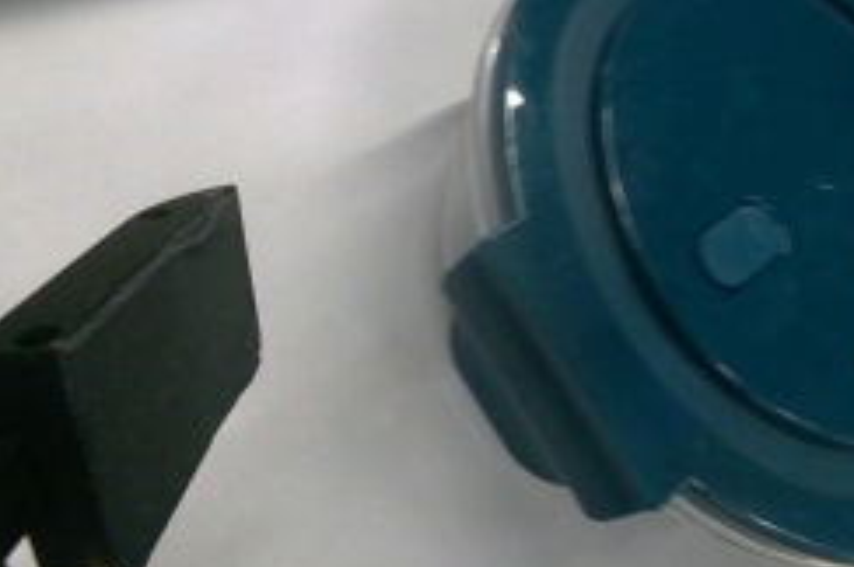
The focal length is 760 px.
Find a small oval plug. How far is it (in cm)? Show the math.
Position in the image: (743, 250)
Opposite edges: (726, 219), (759, 269)
Apparent size = sqrt((759 - 726)^2 + (269 - 219)^2) = 60 px
Actual size: about 1.1 cm
Distance = focal length * actual size / apparent size = 760 * 1.1 / 60 = 13.9 cm
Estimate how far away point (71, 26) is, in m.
0.170
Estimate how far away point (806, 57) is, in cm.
17.4
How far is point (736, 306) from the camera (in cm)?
13.5
